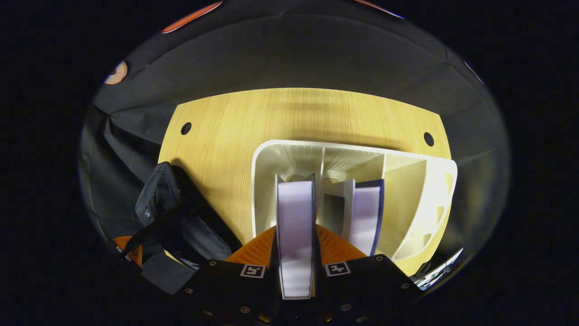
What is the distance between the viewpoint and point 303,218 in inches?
5.04

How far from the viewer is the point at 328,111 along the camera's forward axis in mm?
364

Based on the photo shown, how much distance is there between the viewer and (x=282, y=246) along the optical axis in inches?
4.69

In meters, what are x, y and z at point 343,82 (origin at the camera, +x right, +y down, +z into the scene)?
(0.147, -0.265, 0.315)

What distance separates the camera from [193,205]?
31.1 cm

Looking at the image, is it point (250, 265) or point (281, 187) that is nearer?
point (250, 265)

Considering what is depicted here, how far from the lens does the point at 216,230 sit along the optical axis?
310 mm

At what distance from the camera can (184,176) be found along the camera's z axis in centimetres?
34.2

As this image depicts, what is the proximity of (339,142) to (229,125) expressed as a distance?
1.060 feet

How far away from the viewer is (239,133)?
15.15 inches

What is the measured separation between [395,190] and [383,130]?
8.23 inches

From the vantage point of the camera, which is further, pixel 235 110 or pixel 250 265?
pixel 235 110

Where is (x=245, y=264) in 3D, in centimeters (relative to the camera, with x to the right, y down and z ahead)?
(-2.8, 7.0, 6.9)

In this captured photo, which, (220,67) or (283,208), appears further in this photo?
(220,67)

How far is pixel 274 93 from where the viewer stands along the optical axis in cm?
39.3

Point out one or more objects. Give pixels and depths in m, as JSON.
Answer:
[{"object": "white bookshelf", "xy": [407, 181], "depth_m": 0.190}, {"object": "book", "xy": [294, 226], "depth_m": 0.126}, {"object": "wooden table", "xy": [271, 117], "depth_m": 0.381}]

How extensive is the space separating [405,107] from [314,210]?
50.8cm

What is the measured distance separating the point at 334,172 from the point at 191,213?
410mm
